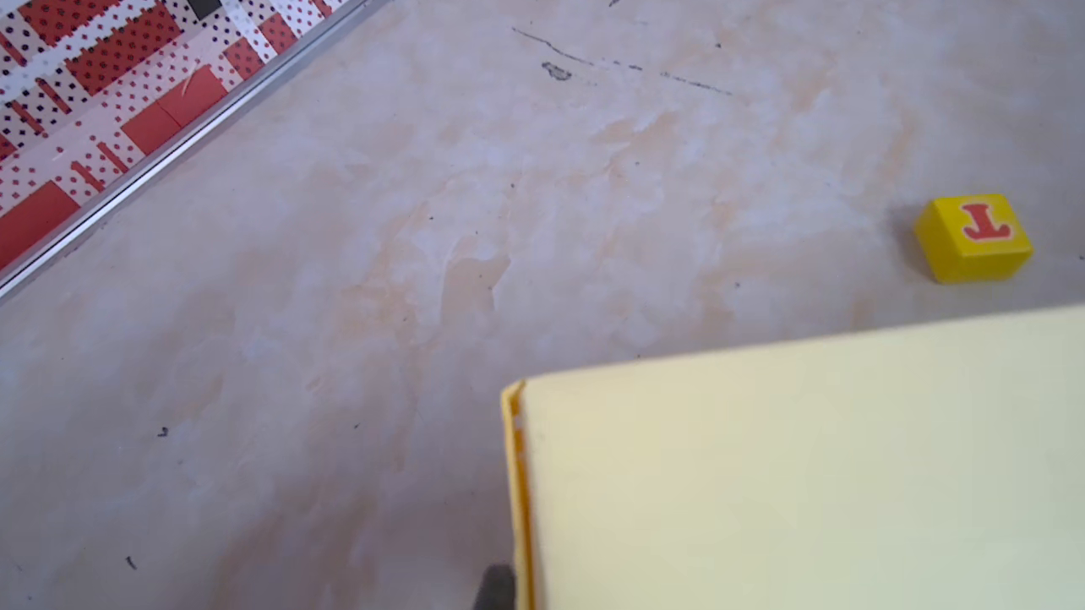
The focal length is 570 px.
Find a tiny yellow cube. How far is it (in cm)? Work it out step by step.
Location: (973, 242)
Endpoints: (970, 197), (976, 280)
Apparent span = sqrt((976 - 970)^2 + (280 - 197)^2) = 83 px
Real span: about 3.2 cm
Distance = focal length * real span / apparent span = 570 * 3.2 / 83 = 22.0 cm
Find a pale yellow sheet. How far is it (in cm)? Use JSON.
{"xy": [821, 509], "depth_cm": 7.2}
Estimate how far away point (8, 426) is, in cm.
25.5
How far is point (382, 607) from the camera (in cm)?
19.9
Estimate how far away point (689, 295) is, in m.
0.252
